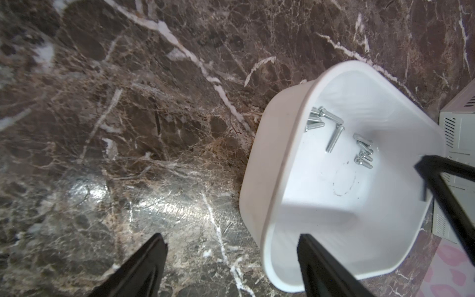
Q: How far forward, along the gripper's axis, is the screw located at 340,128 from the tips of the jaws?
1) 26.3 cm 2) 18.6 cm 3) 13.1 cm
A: 3)
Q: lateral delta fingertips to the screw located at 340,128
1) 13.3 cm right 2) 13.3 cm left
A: 1)
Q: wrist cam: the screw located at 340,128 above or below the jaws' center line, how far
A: 1.6 cm up
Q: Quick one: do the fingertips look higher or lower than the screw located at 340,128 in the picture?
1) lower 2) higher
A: 1)
